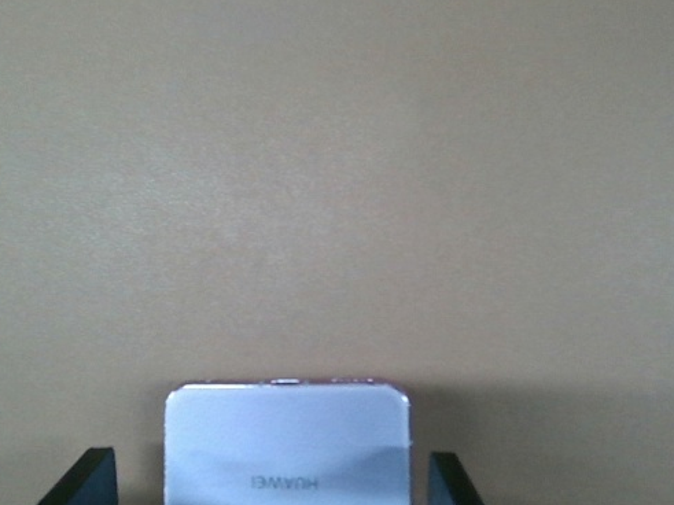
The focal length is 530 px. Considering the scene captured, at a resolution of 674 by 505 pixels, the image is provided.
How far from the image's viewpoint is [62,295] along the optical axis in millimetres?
177

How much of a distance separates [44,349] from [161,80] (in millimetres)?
102

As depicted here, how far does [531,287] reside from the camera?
0.595 ft

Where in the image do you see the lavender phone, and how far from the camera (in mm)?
(286, 487), 148 mm

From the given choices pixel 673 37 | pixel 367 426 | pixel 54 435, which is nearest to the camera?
pixel 367 426

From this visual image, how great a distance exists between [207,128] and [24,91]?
68mm

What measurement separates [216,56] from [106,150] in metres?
0.05

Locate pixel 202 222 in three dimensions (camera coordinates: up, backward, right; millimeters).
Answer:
(10, -181, -46)

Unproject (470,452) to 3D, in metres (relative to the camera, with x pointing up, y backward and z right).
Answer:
(-0.066, -0.174, 0.044)

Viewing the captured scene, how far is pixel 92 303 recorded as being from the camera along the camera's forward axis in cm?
17.7

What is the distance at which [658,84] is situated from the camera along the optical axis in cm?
19.1

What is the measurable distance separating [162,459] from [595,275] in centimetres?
15.8

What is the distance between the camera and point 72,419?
172 mm

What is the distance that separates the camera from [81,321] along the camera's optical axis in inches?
6.94

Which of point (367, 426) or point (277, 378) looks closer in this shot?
point (367, 426)

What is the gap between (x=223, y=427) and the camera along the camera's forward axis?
0.15 m

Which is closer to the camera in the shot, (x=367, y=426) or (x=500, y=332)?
(x=367, y=426)

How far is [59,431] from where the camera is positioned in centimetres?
17.2
